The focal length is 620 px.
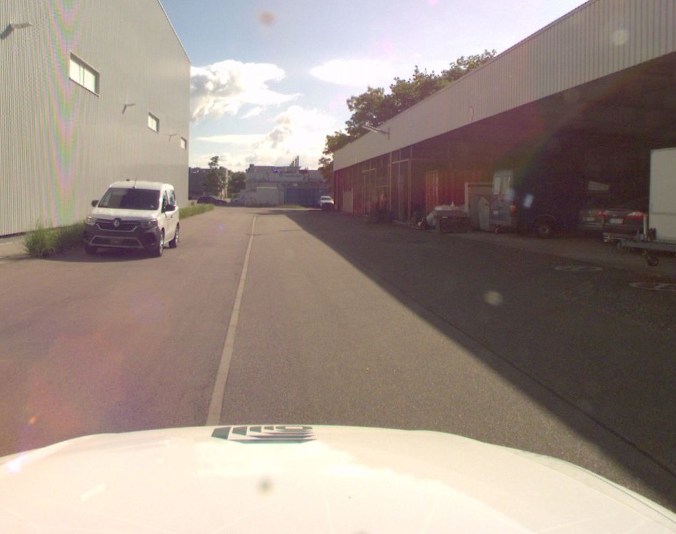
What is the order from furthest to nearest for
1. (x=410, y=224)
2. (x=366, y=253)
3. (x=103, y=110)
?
(x=410, y=224)
(x=103, y=110)
(x=366, y=253)

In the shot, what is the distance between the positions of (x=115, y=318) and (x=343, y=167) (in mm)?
47589

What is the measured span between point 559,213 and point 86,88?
18072 mm

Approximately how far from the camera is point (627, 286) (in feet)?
34.3

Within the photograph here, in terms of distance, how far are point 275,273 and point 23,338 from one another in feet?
21.6

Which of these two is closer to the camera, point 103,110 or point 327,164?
point 103,110

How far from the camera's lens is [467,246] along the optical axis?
18.0 meters

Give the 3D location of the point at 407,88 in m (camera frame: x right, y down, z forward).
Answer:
(7.41, -20.05, 69.83)

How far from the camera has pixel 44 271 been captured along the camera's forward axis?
35.1ft

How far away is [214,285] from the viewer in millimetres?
10341

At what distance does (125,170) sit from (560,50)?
22655 millimetres

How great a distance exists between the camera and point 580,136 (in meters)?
34.6

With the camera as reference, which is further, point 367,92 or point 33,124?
point 367,92

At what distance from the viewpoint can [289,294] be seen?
9650 millimetres

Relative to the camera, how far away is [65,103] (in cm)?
2063

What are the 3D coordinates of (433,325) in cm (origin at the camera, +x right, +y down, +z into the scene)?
(102, 62, 739)

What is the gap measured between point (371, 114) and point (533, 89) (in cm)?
4872

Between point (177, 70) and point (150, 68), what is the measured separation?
40.7 feet

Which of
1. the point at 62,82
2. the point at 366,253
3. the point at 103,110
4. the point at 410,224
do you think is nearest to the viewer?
the point at 366,253

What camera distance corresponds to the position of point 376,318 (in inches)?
309

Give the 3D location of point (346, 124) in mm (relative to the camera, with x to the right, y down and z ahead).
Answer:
(492, -14848, 64419)

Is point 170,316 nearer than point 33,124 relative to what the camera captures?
Yes

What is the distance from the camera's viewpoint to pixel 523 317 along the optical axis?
7.90 metres
